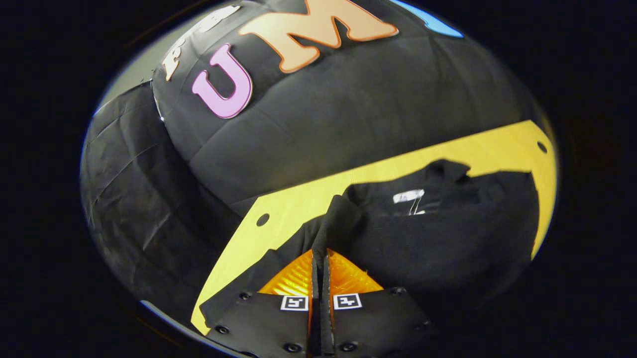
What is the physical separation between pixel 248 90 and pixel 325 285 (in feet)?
1.788

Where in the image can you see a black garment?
(437,238)

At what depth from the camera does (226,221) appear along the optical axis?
2.454ft

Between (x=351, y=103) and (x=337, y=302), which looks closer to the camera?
(x=337, y=302)

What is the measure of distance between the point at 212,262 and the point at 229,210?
0.332 m

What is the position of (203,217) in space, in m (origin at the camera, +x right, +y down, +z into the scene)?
(-0.517, 0.120, 0.646)

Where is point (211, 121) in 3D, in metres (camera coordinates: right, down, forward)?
(-0.387, -0.321, 0.483)

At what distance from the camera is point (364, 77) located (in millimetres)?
281

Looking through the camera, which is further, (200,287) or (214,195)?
(214,195)

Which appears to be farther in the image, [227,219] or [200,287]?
[227,219]

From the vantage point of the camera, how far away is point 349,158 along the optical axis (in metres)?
0.475

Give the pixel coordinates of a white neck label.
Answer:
[408, 196]

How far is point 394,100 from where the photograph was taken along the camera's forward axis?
0.303m

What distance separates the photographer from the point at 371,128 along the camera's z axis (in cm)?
38.2

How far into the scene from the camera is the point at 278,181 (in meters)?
0.623

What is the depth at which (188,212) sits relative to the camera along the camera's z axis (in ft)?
1.912

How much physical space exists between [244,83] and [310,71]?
20.7cm

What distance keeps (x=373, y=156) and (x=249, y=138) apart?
0.415 metres

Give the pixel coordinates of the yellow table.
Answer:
[477, 149]

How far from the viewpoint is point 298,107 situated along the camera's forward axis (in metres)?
0.392
